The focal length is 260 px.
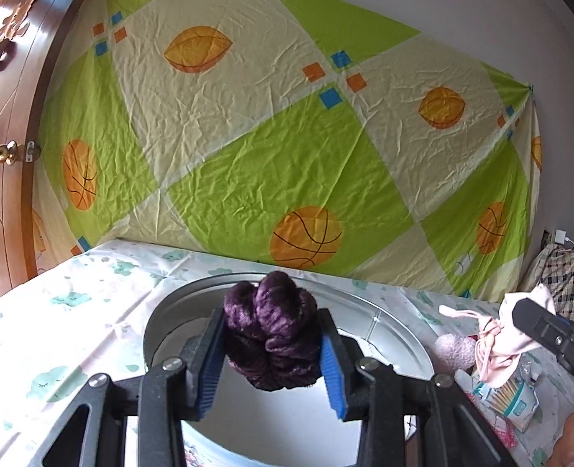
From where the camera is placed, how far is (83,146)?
1.410ft

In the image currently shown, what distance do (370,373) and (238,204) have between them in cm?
45.7

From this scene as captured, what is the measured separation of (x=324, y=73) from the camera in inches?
17.47

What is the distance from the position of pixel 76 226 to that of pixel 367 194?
711 millimetres

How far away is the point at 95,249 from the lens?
1.397 ft

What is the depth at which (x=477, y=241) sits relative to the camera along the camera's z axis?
1.871 ft

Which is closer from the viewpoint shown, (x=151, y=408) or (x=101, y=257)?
(x=151, y=408)

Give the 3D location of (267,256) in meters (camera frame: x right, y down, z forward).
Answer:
(-0.041, 0.050, 0.540)

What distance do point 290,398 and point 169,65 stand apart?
1.981 feet

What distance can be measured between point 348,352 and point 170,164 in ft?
1.62

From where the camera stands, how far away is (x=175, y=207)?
491 millimetres

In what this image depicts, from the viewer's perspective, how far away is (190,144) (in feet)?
1.51

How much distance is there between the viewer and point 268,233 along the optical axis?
519 mm

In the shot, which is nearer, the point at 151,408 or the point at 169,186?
the point at 151,408

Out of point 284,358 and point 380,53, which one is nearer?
point 284,358

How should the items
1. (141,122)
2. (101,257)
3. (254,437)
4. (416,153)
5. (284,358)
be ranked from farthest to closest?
1. (416,153)
2. (141,122)
3. (101,257)
4. (254,437)
5. (284,358)

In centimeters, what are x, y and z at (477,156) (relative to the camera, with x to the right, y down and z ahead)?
(49.2, -20.8, 50.4)

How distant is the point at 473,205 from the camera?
54.9 cm

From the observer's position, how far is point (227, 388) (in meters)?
0.20

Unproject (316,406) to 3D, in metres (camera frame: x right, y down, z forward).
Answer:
(0.030, 0.158, 0.195)

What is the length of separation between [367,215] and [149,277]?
1.437 ft

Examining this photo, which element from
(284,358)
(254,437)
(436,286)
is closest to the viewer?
(284,358)

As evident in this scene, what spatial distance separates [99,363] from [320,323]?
8.91 inches
